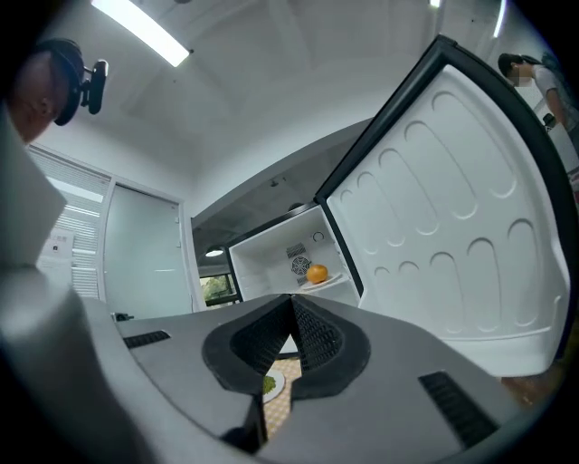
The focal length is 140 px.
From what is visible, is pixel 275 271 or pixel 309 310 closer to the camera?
pixel 309 310

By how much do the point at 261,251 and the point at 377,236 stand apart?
0.48 meters

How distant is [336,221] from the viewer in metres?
0.32

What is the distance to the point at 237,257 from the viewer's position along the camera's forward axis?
0.51 metres

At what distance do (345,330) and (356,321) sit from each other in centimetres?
1.0

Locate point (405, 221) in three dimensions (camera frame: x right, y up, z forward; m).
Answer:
(0.183, 0.012, 0.181)

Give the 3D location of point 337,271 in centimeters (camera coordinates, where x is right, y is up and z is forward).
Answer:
(20.2, -18.2, 55.6)

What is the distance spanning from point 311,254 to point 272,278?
221 mm

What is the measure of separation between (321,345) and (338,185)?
294 mm

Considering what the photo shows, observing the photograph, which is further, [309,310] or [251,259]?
[251,259]

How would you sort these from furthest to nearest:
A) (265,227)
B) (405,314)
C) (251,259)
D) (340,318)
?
1. (251,259)
2. (265,227)
3. (405,314)
4. (340,318)

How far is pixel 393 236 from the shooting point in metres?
0.21

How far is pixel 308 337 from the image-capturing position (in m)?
0.08

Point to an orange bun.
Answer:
(317,273)

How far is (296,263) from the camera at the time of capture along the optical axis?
61.5 cm

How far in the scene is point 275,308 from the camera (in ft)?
0.27

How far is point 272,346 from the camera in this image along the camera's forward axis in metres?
0.08

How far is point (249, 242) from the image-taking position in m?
0.50
